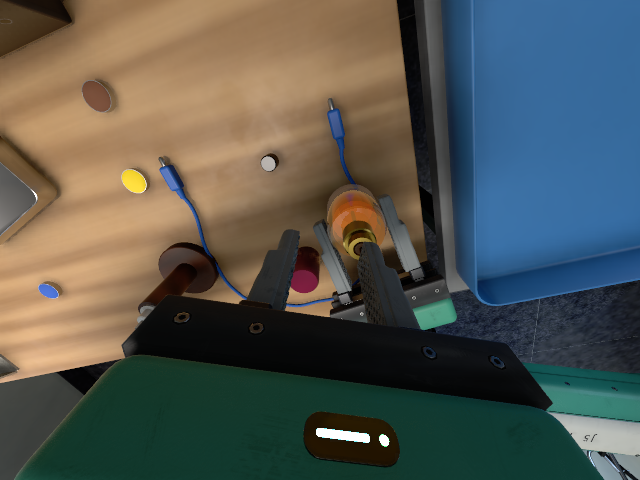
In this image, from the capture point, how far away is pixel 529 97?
0.219 meters

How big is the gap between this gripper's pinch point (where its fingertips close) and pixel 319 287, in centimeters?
17.4

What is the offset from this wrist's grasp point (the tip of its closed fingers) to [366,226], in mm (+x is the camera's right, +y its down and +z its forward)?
(31, -17, 33)

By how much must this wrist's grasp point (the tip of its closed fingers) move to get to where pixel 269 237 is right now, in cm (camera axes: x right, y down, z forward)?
(-6.8, -0.9, 13.1)

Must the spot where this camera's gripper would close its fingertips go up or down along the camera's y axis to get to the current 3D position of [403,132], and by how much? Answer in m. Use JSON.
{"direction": "up", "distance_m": 0.111}

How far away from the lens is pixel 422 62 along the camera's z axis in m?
0.225

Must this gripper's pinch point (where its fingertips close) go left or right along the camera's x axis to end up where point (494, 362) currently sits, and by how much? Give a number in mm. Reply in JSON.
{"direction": "right", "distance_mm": 45}

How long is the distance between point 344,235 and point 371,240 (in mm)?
23

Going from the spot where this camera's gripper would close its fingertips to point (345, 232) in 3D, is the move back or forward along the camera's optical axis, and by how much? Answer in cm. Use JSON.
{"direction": "forward", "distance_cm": 3.7}

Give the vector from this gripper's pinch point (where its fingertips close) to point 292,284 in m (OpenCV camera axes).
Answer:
(-0.036, 0.043, 0.102)

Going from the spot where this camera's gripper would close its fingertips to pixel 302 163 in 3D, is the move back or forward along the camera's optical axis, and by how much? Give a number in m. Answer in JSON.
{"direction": "forward", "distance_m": 0.090}

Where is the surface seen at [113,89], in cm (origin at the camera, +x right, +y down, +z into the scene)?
(-19.3, -14.1, 22.8)

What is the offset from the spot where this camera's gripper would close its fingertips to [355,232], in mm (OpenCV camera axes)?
(22, -12, 29)

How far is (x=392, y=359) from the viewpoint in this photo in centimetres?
6.7

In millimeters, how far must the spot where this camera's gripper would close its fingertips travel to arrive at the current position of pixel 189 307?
104

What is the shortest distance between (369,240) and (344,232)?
0.084 feet

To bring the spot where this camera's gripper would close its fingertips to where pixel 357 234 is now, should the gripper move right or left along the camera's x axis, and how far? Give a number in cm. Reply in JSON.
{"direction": "right", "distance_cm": 2.3}

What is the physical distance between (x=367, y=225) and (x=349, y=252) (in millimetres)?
28

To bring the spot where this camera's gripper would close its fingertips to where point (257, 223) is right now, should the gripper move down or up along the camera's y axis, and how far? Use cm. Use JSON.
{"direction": "up", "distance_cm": 2.5}

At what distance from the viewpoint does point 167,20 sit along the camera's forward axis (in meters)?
0.204
